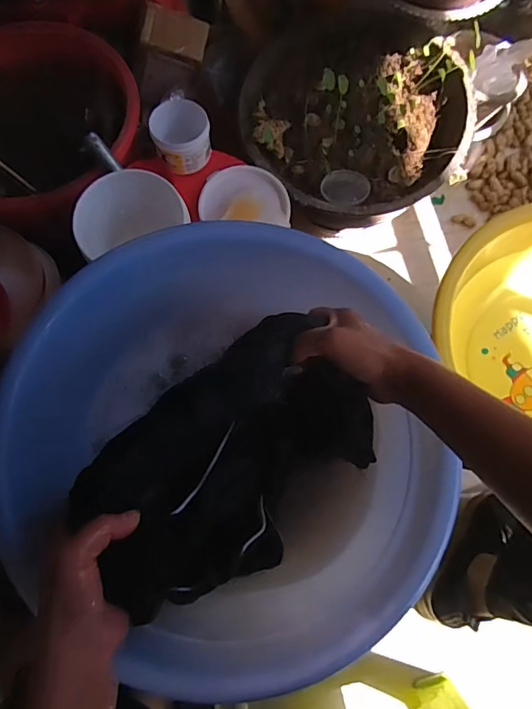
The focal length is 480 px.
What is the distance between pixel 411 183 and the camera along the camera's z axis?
734mm

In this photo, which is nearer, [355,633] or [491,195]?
[355,633]

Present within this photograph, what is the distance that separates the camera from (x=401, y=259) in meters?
0.893

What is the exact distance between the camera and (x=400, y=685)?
28.53 inches

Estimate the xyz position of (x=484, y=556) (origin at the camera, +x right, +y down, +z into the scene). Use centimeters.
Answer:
(30.2, 27.9, 66.2)

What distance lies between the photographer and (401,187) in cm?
73.3

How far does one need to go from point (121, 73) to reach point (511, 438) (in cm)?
67.7

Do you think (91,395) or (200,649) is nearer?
(200,649)

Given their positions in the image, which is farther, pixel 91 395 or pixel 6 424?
pixel 91 395

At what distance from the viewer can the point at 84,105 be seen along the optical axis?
689mm

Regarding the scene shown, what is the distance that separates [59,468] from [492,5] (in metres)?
0.851

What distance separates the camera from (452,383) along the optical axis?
0.348 m

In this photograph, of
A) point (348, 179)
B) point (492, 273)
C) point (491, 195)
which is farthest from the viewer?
point (491, 195)

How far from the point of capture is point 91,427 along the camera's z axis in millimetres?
526

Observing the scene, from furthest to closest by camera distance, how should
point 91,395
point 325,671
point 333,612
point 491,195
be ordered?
point 491,195, point 91,395, point 333,612, point 325,671

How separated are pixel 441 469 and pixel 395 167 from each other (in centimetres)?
50.3

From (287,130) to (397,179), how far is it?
190 mm

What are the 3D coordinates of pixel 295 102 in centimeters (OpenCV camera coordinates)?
(4.7, -40.8, 77.6)

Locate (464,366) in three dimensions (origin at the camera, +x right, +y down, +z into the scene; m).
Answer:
(0.248, 0.015, 0.599)

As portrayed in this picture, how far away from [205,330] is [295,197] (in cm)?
26.2

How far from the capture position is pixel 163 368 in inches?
21.88

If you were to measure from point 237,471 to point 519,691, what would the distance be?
62.9 centimetres

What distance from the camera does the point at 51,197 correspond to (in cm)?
66.5
